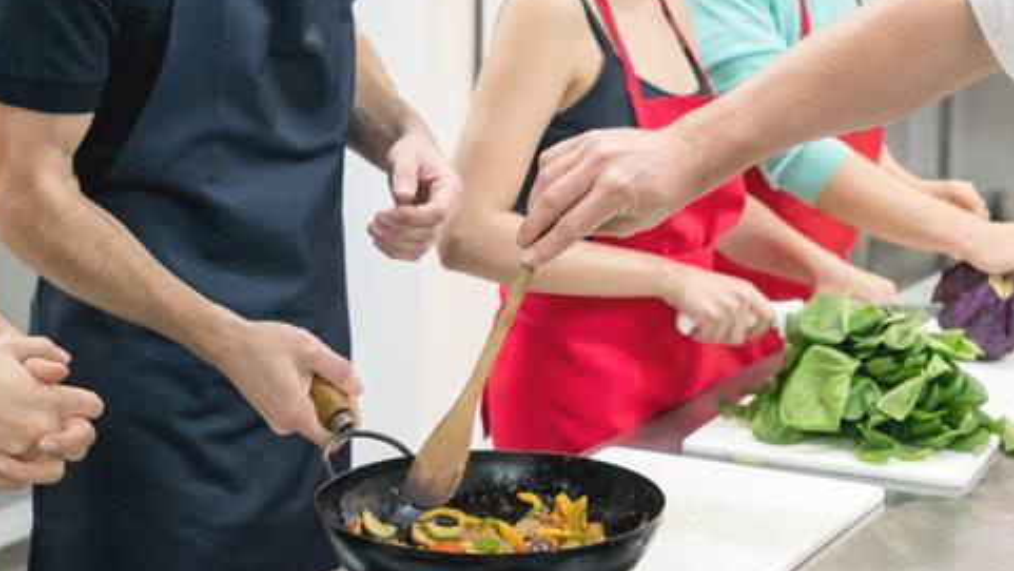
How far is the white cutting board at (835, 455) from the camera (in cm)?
207.4
